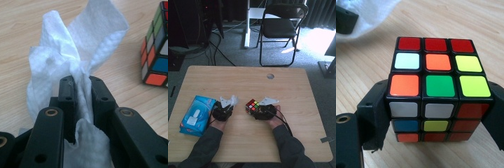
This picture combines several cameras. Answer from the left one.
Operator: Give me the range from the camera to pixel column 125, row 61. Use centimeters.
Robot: Approx. 18.3 cm.
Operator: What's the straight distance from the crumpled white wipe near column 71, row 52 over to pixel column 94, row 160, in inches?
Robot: Approx. 2.9 in.
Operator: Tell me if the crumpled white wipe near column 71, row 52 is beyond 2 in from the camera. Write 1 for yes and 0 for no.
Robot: 1
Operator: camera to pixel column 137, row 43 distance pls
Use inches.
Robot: Approx. 7.9 in.
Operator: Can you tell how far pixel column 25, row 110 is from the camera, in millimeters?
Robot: Approx. 139 mm.
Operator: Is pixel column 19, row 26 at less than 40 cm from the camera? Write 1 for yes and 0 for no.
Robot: 1
